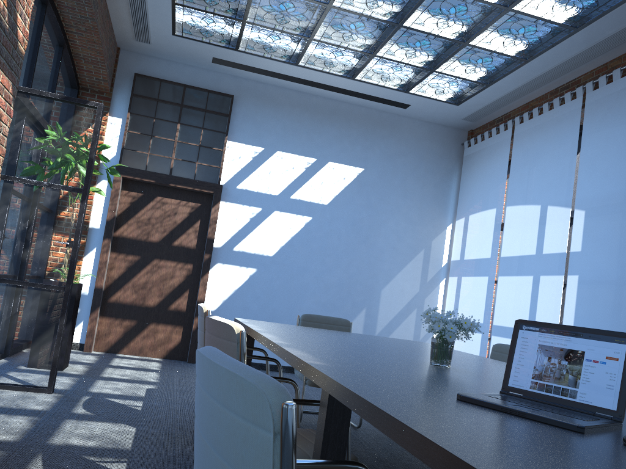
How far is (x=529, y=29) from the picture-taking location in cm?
537

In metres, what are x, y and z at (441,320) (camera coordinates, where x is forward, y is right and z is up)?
(2.90, 0.69, -0.35)

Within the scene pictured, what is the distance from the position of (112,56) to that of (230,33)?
1.66m

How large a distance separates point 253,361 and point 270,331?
401 cm

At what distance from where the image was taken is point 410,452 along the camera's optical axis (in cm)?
116

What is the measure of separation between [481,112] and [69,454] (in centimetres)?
667

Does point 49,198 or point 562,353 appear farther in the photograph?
point 49,198

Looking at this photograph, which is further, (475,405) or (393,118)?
(393,118)

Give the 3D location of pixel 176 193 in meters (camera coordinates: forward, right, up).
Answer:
(7.37, -1.86, 0.85)

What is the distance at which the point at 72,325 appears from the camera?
5.59m

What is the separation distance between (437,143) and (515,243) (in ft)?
7.68

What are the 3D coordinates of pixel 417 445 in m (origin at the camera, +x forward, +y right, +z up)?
(1.13, 0.22, -0.40)

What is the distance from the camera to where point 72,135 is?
4576 mm

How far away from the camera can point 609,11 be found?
16.0 feet

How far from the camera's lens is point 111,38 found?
6631 mm

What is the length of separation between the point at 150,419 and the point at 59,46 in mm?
4423

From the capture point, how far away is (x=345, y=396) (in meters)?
1.61

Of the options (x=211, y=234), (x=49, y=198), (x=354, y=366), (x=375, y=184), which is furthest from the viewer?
(x=375, y=184)

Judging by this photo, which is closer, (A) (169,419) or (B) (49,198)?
(A) (169,419)

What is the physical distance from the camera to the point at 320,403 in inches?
83.9

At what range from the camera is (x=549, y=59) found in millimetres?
5888

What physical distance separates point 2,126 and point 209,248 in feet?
13.2

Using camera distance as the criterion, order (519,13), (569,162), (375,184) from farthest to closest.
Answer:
(375,184), (569,162), (519,13)
